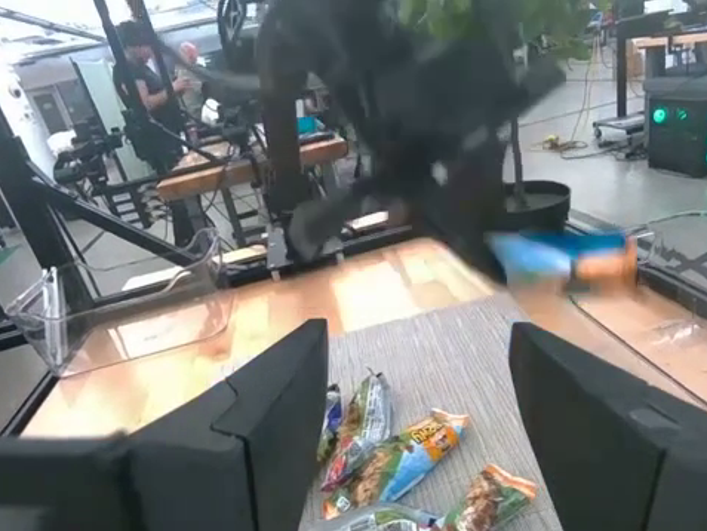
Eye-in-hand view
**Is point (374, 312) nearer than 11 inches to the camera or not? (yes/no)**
No.

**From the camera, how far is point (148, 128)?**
About 222.4 centimetres.

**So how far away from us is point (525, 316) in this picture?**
About 52.0 centimetres.

